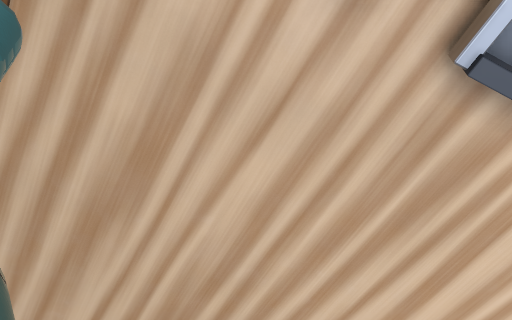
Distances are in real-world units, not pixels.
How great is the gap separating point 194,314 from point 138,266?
0.120m

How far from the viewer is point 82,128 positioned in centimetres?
54.0

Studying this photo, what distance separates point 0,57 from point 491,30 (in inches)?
16.85

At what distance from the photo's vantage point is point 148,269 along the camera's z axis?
666mm

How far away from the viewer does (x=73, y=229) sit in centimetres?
62.9

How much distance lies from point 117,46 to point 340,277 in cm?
40.9

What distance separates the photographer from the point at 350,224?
0.603 meters

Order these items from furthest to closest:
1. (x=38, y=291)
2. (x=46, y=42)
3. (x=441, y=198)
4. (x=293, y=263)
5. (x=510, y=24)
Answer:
(x=38, y=291) > (x=293, y=263) > (x=441, y=198) > (x=46, y=42) > (x=510, y=24)

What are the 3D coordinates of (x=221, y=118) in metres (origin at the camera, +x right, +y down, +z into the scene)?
(-0.037, -0.045, 0.525)

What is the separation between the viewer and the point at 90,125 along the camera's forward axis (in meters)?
0.538

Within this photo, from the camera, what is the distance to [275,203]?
589 millimetres

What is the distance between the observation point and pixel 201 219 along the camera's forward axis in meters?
0.609

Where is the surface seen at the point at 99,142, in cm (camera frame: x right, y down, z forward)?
(-17.7, -2.0, 55.0)

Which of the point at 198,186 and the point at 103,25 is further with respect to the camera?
the point at 198,186

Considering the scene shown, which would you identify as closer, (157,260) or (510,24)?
(510,24)

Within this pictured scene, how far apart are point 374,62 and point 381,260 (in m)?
0.279

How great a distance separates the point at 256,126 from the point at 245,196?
0.099 m

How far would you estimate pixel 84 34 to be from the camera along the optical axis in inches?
18.81

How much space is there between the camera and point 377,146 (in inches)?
21.13

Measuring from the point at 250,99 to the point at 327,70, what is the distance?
0.085 metres

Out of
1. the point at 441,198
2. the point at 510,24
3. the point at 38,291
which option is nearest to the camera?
the point at 510,24

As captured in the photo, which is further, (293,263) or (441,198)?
(293,263)

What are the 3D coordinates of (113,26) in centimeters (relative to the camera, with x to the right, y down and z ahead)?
(-13.8, -12.9, 47.2)
